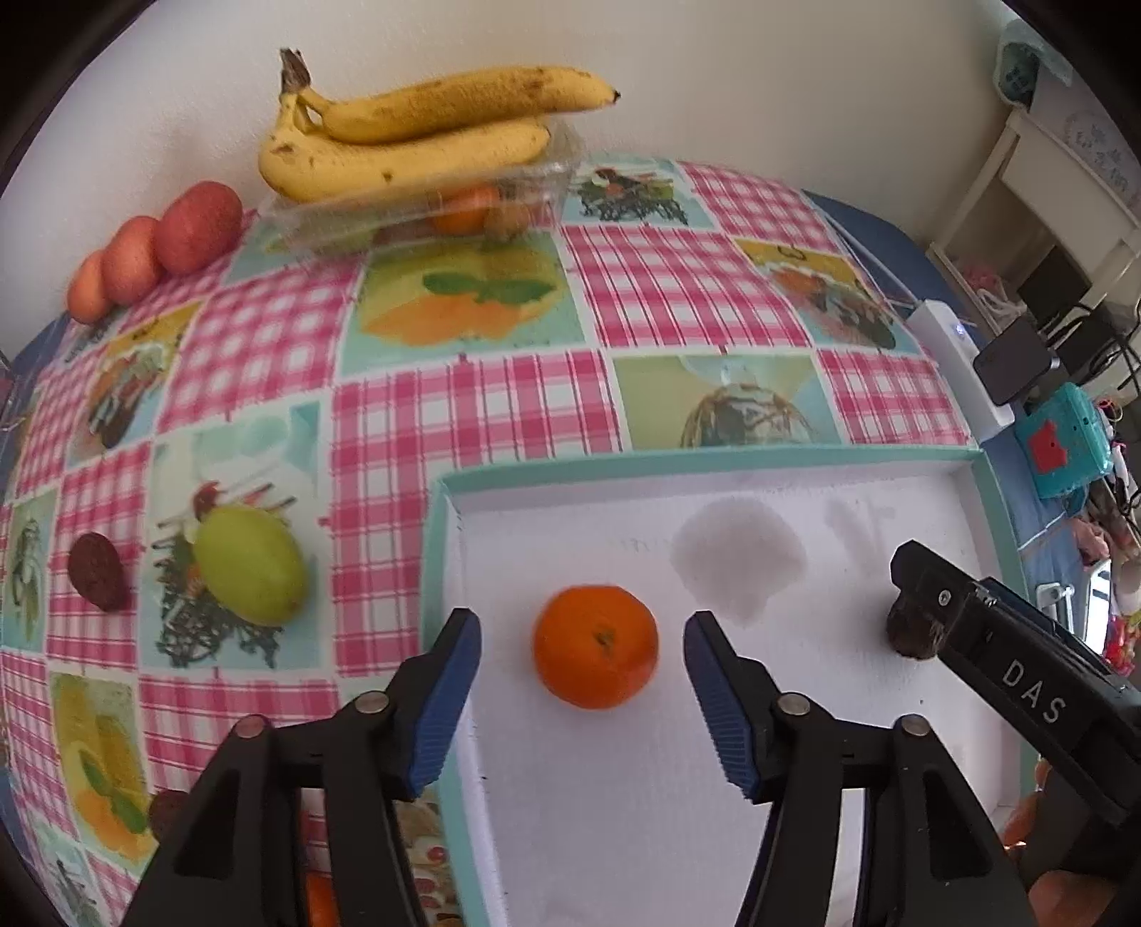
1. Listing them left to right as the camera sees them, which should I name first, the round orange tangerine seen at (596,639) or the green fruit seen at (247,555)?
the green fruit
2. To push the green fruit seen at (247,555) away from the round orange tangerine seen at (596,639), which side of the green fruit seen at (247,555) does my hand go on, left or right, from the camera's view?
right
